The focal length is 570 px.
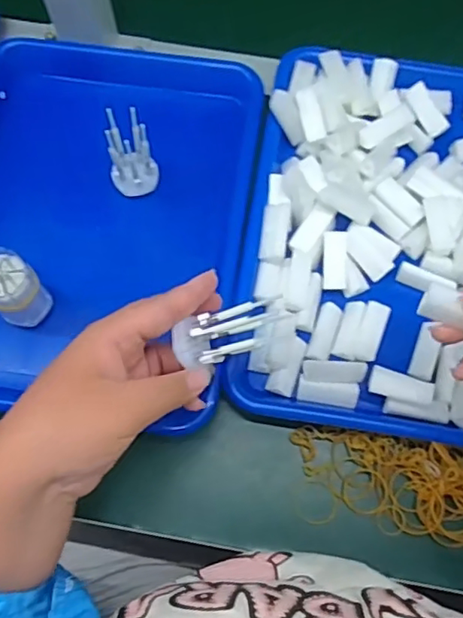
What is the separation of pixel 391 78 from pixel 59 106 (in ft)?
0.987

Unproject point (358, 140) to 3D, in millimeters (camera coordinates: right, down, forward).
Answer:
(108, -140, 489)

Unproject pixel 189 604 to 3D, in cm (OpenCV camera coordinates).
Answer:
(-2.1, 15.0, 27.6)

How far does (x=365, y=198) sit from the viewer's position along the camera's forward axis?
18.78 inches

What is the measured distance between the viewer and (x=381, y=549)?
40.3cm

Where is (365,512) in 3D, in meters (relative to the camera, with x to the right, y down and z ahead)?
(0.100, 0.152, 0.410)

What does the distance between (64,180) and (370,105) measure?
286mm

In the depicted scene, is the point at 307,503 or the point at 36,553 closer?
the point at 36,553

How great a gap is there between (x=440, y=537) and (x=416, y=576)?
0.033 meters

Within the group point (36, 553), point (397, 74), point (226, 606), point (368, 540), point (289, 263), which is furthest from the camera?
point (397, 74)

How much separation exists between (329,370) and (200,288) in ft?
0.425

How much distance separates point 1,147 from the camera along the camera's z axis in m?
0.528

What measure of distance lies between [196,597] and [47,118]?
44.2cm

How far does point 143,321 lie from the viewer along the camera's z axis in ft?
1.117

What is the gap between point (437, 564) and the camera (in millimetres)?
400

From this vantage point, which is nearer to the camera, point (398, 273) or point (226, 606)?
point (226, 606)

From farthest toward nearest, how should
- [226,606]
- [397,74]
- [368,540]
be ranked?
[397,74], [368,540], [226,606]

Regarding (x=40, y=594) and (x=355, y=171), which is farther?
(x=355, y=171)

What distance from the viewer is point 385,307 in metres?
0.440

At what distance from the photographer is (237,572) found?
1.198 feet

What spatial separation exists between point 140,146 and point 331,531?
13.42 inches

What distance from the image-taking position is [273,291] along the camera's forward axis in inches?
17.83

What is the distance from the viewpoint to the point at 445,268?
1.513 feet
